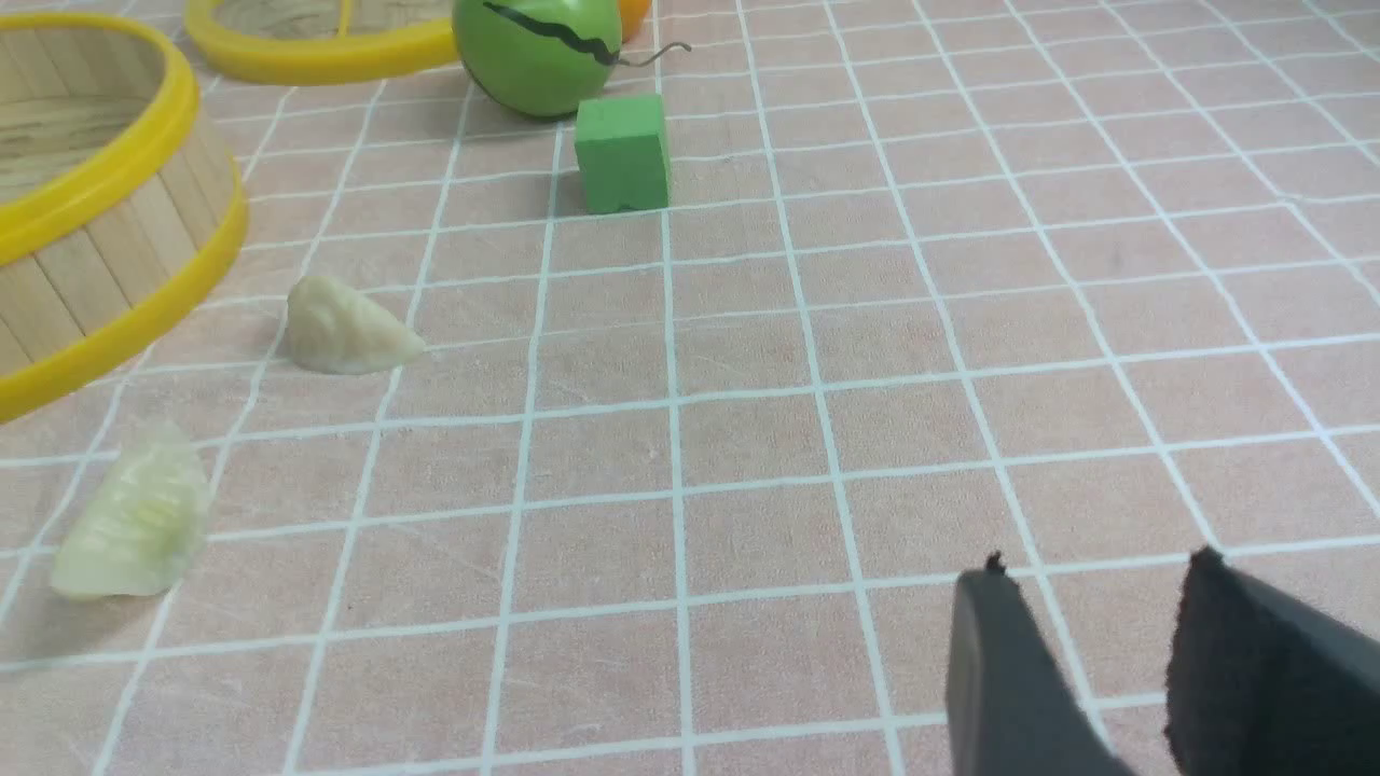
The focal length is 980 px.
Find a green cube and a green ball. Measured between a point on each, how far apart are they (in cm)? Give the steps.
Green cube: at (620, 122), depth ~ 39.2 cm
Green ball: at (539, 44), depth ~ 42.5 cm
Offset across the image ~ 5.7 cm
Depth offset = 42.5 - 39.2 = 3.3 cm
Distance = sqrt(offset across the image**2 + depth offset**2) = sqrt(5.7**2 + 3.3**2) = 6.6 cm
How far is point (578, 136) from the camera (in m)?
0.387
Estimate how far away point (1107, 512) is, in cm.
27.5
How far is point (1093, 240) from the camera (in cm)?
36.7
